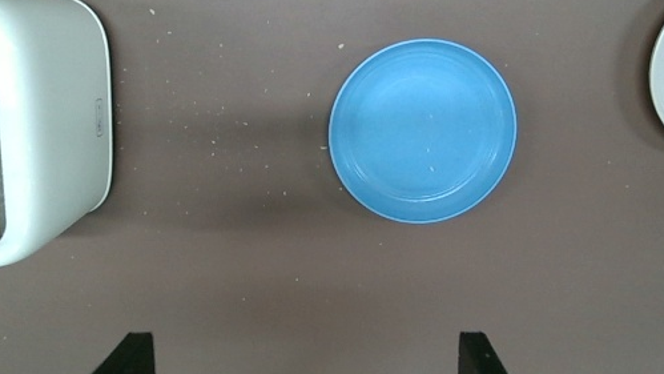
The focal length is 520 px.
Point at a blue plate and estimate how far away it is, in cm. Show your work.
Location: (423, 119)
Endpoints: (329, 131), (515, 131)
Size in the image = 515 - 329 = 186 px
Actual size ≈ 19.9 cm
Depth = focal length · actual size / size in the image = 520 · 19.9 / 186 = 55.6 cm
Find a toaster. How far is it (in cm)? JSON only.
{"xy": [21, 43], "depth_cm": 38.5}
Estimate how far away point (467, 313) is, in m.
0.625
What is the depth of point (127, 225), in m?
0.585
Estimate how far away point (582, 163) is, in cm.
58.3
